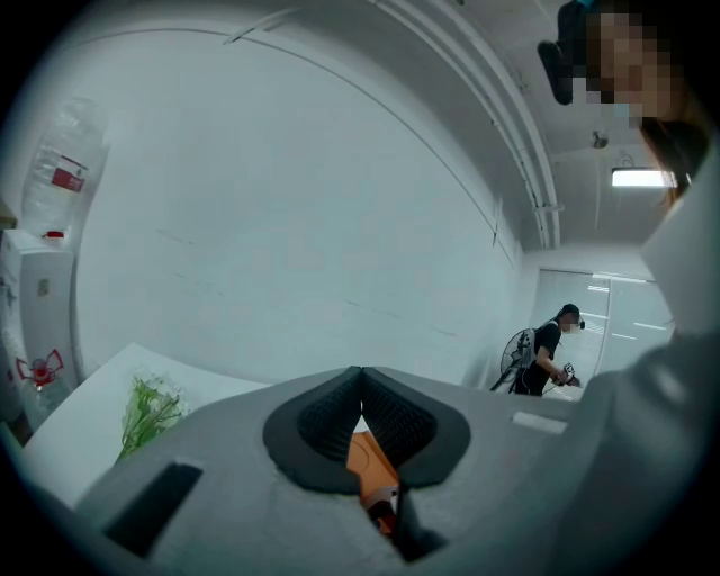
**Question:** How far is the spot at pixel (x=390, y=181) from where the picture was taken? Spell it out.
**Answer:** seventy-eight centimetres

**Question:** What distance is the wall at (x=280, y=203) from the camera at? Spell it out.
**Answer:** fifty-six centimetres

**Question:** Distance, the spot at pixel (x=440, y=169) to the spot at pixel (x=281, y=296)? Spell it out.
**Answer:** one hundred twenty-two centimetres

